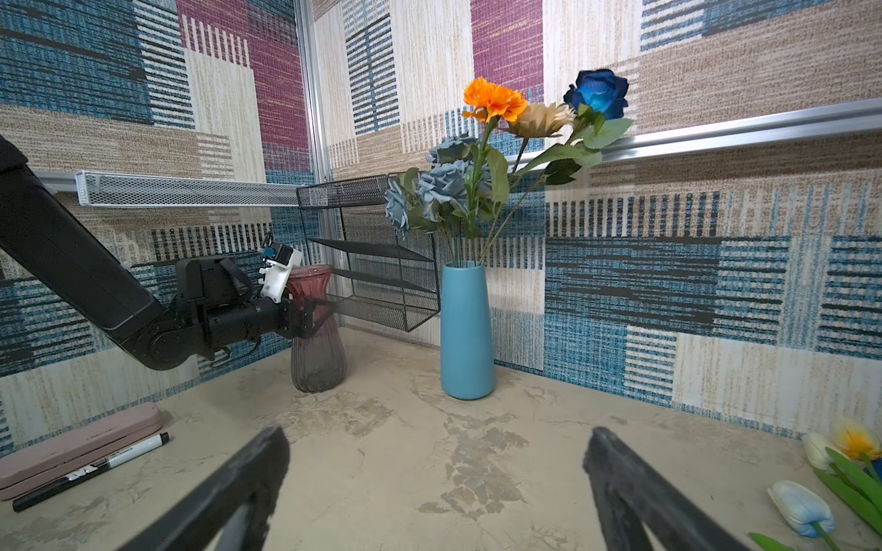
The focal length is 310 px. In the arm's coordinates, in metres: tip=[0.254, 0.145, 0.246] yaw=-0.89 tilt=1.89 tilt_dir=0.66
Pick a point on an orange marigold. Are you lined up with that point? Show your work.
Orange marigold: pixel (497, 100)
Where the gripper would land if lowered vertically: below the picture
Gap right in the picture ≈ 0.084 m
Gap up in the picture ≈ 0.286 m
Picture right, in the arm's axes = (cos(yaw), sin(yaw)) = (cos(-0.89), sin(-0.89)) = (0.629, -0.777)
Picture up, in the arm's axes = (-sin(yaw), cos(yaw)) = (0.777, 0.629)
Move = gap right × picture right + gap up × picture up = 0.084 × (0.629, -0.777) + 0.286 × (0.777, 0.629) = (0.275, 0.115) m
Goal = tip + move = (0.254, 0.145) + (0.275, 0.115) = (0.529, 0.260) m
Length of the move = √(0.275² + 0.115²) = 0.298 m
Lined up (within 0.02 m)? 0.298 ≥ 0.02, so no
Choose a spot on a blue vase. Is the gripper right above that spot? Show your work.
Blue vase: pixel (466, 339)
Where the gripper would land if lowered vertically: below the picture
Gap right in the picture ≈ 0.050 m
Gap up in the picture ≈ 0.408 m
Picture right, in the arm's axes = (cos(yaw), sin(yaw)) = (cos(-0.89), sin(-0.89)) = (0.629, -0.777)
Picture up, in the arm's axes = (-sin(yaw), cos(yaw)) = (0.777, 0.629)
Move = gap right × picture right + gap up × picture up = 0.050 × (0.629, -0.777) + 0.408 × (0.777, 0.629) = (0.348, 0.218) m
Goal = tip + move = (0.254, 0.145) + (0.348, 0.218) = (0.602, 0.363) m
Length of the move = √(0.348² + 0.218²) = 0.411 m
Lined up (within 0.02 m)? 0.411 ≥ 0.02, so no
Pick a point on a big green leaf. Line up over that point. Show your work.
Big green leaf: pixel (497, 161)
Where the gripper would land if lowered vertically: below the picture
Gap right in the picture ≈ 0.099 m
Gap up in the picture ≈ 0.367 m
Picture right, in the arm's axes = (cos(yaw), sin(yaw)) = (cos(-0.89), sin(-0.89)) = (0.629, -0.777)
Picture up, in the arm's axes = (-sin(yaw), cos(yaw)) = (0.777, 0.629)
Move = gap right × picture right + gap up × picture up = 0.099 × (0.629, -0.777) + 0.367 × (0.777, 0.629) = (0.347, 0.154) m
Goal = tip + move = (0.254, 0.145) + (0.347, 0.154) = (0.601, 0.299) m
Length of the move = √(0.347² + 0.154²) = 0.380 m
Already lined up (within 0.02 m)? 0.380 ≥ 0.02, so no
